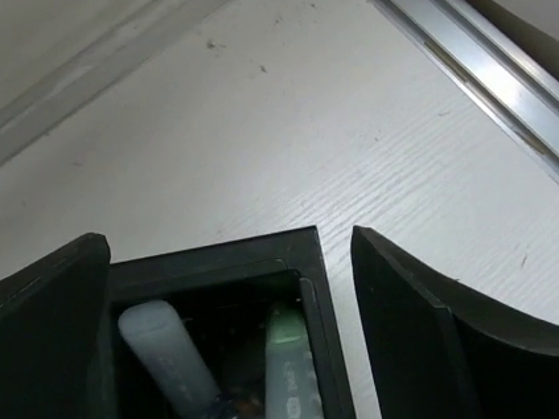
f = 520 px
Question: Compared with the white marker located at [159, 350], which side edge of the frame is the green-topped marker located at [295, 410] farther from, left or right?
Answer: left

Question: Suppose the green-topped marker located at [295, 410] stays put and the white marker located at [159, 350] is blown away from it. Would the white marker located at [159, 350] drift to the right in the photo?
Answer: no

